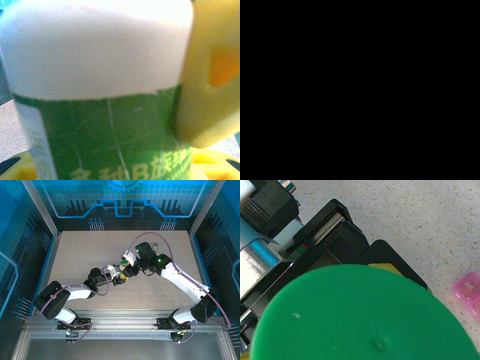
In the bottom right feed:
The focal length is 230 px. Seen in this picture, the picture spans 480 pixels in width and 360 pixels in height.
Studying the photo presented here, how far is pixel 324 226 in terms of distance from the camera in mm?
137

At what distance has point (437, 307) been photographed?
2.40 inches

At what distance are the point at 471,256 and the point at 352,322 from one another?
0.33m

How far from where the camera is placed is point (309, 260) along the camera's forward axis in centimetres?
12.7

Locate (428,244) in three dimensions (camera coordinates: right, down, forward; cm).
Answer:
(10.6, -4.0, 35.6)

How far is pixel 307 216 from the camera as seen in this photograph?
16.13 inches

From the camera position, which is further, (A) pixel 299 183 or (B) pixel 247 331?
(A) pixel 299 183

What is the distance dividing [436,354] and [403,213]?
0.35 m

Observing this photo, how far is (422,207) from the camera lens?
379 millimetres

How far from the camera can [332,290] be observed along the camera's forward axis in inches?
2.31

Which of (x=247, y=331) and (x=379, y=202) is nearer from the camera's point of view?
(x=247, y=331)

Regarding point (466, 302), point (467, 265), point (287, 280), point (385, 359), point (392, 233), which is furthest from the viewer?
point (392, 233)

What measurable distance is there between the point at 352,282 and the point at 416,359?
0.02 meters

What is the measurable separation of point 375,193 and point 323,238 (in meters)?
0.29

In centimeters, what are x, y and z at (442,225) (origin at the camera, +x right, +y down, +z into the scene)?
(13.0, -7.0, 36.3)

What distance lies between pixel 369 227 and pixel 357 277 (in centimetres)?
32.8

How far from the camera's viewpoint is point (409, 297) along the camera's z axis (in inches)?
2.41

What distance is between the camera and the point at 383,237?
372mm

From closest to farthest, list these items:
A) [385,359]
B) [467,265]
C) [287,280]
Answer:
[385,359]
[287,280]
[467,265]

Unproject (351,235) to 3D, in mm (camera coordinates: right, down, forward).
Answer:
(-5, -21, 140)

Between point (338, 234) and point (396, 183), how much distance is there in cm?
30.6

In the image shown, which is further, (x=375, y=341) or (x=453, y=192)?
(x=453, y=192)

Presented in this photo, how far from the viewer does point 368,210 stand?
15.49 inches
